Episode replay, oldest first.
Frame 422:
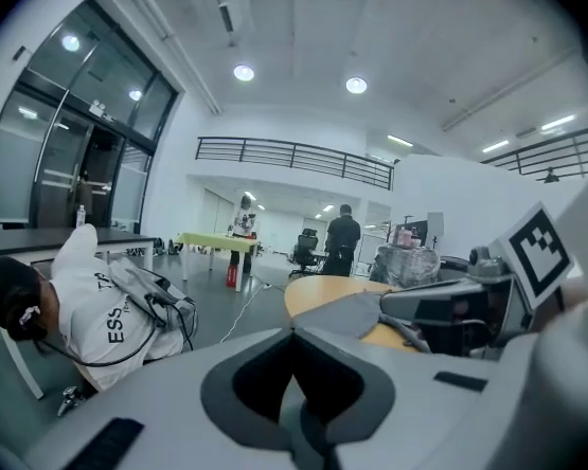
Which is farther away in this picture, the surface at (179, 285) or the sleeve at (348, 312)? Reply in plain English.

The surface at (179, 285) is further away.

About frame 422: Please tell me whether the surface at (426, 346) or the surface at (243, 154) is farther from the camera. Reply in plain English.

It would be the surface at (243, 154).

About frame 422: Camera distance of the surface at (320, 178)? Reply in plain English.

Maybe 432 centimetres.

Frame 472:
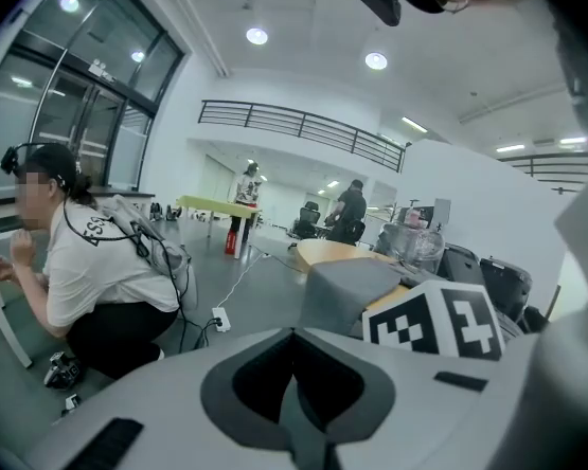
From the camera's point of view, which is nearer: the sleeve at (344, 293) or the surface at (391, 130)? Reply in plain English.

The sleeve at (344, 293) is in front.

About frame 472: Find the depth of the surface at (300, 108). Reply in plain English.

The camera is 395 centimetres from the surface at (300, 108).

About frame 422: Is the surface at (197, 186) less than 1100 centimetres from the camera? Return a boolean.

True

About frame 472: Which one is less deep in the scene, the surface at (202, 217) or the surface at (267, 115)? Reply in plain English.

The surface at (267, 115) is in front.

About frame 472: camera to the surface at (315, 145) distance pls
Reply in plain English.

It's 397 centimetres away.

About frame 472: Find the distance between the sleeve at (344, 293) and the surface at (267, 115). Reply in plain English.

My estimate is 511 centimetres.

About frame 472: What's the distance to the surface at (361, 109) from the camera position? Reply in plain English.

398 centimetres.

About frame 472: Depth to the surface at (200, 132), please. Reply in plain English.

It's about 387 centimetres away.

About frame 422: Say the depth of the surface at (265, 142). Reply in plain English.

Looks like 445 centimetres.

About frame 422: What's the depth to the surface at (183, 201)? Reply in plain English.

That's 439 centimetres.

